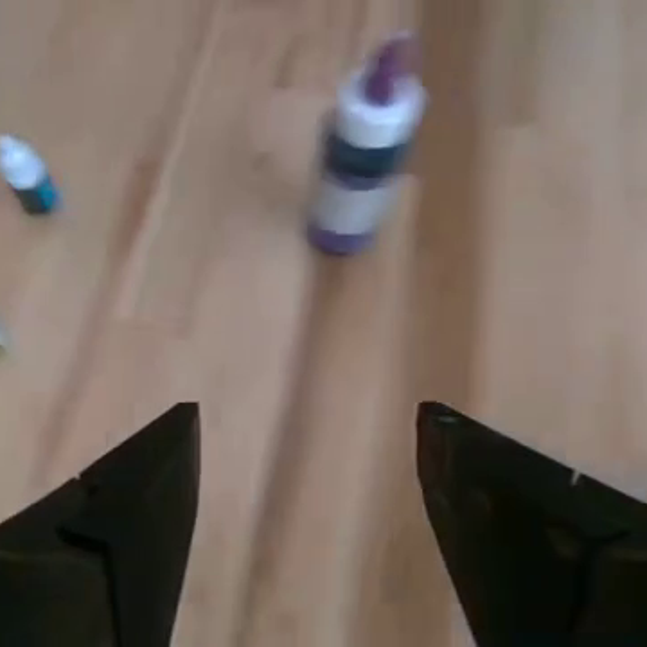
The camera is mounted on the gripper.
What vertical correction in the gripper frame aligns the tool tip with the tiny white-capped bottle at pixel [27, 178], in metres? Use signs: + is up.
0.025

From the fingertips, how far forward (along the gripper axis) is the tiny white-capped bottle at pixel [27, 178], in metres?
0.175

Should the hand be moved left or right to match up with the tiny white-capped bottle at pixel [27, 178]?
left

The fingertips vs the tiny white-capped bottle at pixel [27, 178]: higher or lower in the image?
lower

